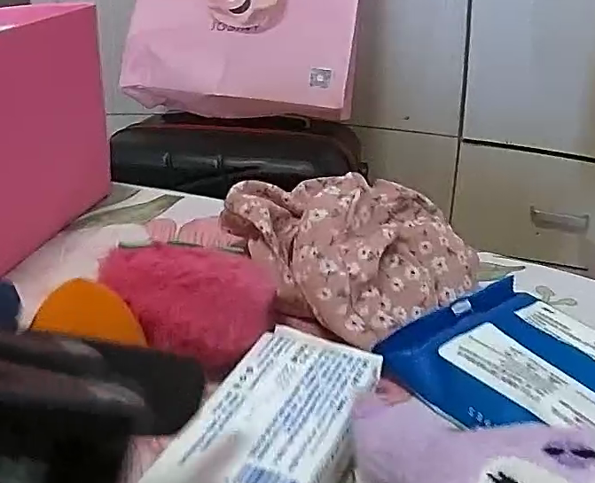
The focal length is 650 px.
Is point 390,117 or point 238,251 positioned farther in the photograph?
point 390,117

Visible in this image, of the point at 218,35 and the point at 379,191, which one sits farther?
the point at 218,35

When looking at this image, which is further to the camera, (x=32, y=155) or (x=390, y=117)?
(x=390, y=117)

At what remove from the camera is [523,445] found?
148 mm

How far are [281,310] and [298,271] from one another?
0.066 ft

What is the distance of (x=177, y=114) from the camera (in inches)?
37.37

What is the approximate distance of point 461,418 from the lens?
19.5 cm

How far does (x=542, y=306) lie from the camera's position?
24.5 cm

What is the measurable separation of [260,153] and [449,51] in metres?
0.333

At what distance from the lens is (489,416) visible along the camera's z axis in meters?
0.189

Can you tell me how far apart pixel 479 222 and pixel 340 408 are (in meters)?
0.911

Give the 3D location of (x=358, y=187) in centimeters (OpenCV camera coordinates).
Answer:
(2.4, -2.1, 25.8)

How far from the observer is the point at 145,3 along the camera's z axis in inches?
34.75

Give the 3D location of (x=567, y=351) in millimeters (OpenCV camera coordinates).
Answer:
(95, 35, 215)

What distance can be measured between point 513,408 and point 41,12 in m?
0.302

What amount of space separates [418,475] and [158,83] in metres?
0.809

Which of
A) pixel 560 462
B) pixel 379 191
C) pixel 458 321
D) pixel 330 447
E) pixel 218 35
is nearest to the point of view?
pixel 560 462

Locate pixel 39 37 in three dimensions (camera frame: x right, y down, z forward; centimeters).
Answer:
(-11.5, -9.8, 27.9)

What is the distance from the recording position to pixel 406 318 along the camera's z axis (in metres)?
0.236

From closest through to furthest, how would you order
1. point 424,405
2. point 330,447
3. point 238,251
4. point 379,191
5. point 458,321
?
point 330,447 → point 424,405 → point 458,321 → point 379,191 → point 238,251

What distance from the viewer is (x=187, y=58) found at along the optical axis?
0.869 meters

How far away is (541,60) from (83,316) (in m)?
0.894

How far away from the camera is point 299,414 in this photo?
0.585 feet
